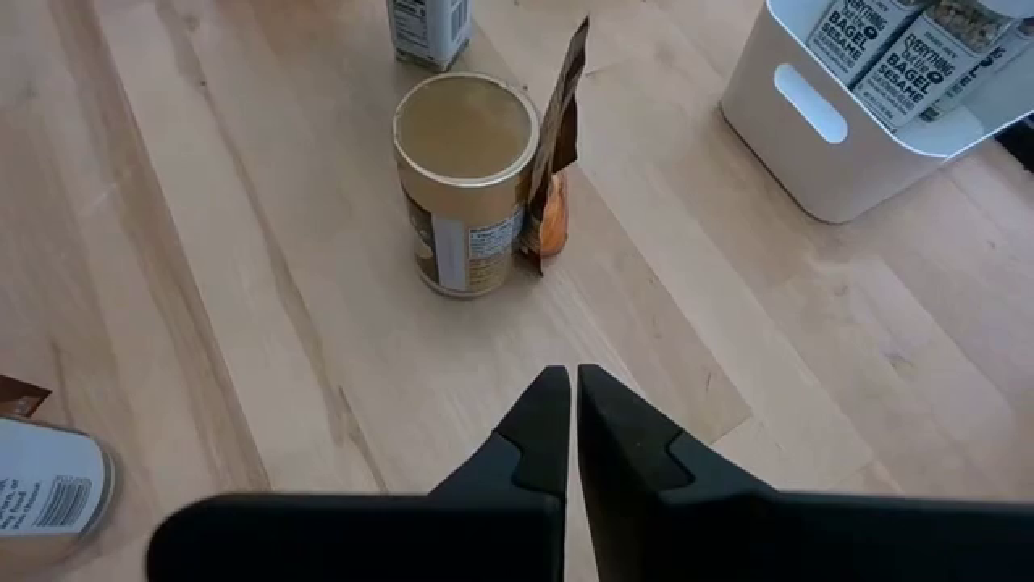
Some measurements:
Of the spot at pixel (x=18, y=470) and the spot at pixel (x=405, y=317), the spot at pixel (x=18, y=470) is higher.
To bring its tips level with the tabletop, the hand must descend 17 centimeters.
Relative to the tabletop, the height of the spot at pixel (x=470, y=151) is 11 centimeters.
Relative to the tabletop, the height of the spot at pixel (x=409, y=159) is 11 centimeters.
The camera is 27 centimeters above the tabletop.
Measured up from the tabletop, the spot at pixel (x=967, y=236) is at 0 centimeters.
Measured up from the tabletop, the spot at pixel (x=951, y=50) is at 7 centimeters.
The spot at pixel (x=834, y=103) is 7 centimeters above the tabletop.
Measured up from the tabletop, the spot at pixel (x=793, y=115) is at 5 centimeters.
